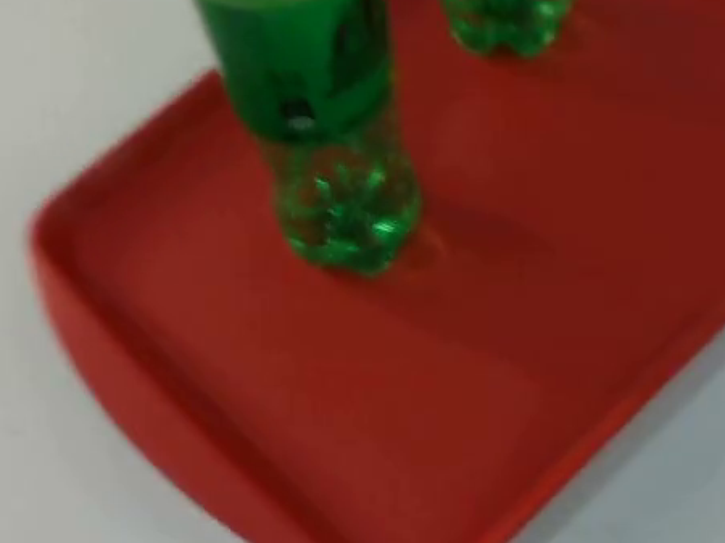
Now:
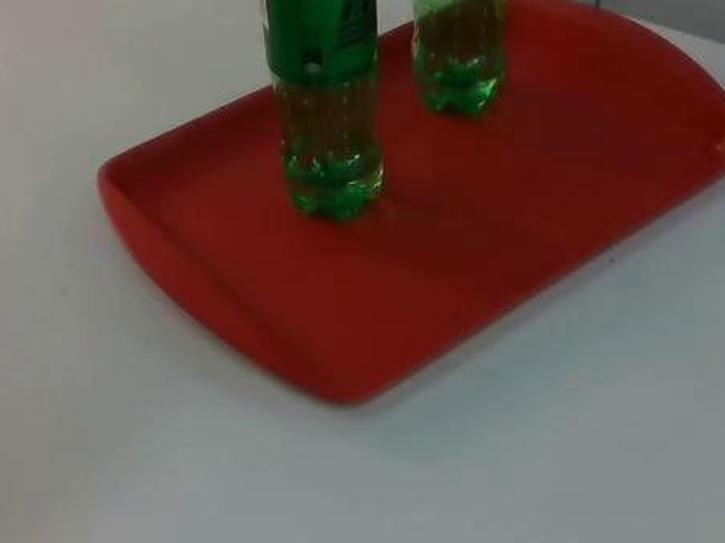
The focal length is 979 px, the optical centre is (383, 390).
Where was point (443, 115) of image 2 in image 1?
[495, 59]
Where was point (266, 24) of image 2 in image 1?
[216, 60]
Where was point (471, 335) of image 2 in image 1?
[578, 468]
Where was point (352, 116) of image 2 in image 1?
[368, 156]
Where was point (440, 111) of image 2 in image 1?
[489, 55]
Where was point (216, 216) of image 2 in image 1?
[196, 285]
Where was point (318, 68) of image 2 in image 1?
[309, 122]
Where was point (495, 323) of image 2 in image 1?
[610, 438]
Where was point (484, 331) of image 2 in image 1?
[595, 455]
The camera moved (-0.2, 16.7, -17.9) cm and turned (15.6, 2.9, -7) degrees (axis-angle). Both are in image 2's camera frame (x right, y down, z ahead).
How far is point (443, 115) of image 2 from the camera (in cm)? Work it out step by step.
Match in image 1: (495, 59)
Lens distortion: small
Corrected for the turn = (495, 59) rotated by (-15.6, -2.9, 7) degrees = (462, 350)
Shift in y = 350 - 115 = 235 px
Pixels from centre = 350 - 390 = -40 px
Depth = (focal length × move down - pixels from centre × move ahead) / shift = (979 × 16.7 - (-40) × (-17.9)) / 235 = (16349.3 - 716) / 235 = 15633.3 / 235 = 66.5 cm
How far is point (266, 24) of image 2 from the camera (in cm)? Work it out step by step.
Match in image 1: (216, 60)
Lens distortion: small
Corrected for the turn = (216, 60) rotated by (-15.6, -2.9, 7) degrees = (199, 316)
Shift in y = 316 - 24 = 292 px
Pixels from centre = 316 - 390 = -74 px
Depth = (focal length × move down - pixels from centre × move ahead) / shift = (979 × 16.7 - (-74) × (-17.9)) / 292 = (16349.3 - 1324.6) / 292 = 15024.7 / 292 = 51.5 cm
